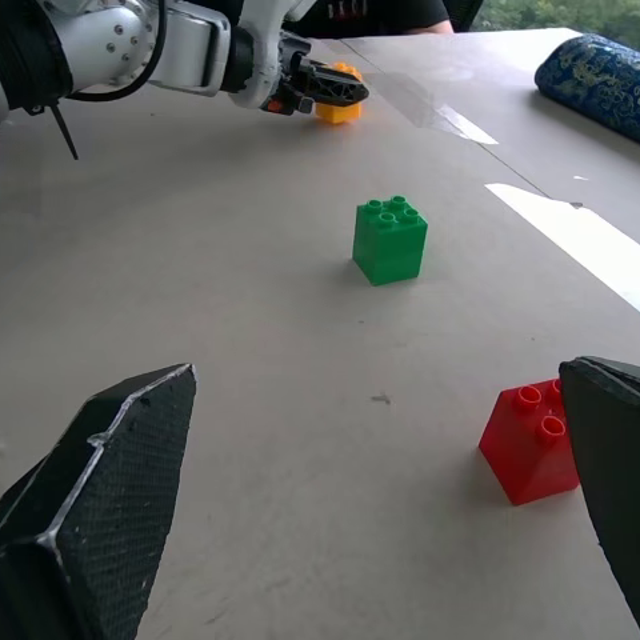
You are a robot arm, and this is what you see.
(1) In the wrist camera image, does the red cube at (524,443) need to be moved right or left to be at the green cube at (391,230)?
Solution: Left
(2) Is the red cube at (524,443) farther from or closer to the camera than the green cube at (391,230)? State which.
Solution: Closer
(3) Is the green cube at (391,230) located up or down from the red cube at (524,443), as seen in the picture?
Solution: Up
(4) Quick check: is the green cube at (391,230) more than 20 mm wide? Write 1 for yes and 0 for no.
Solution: 1
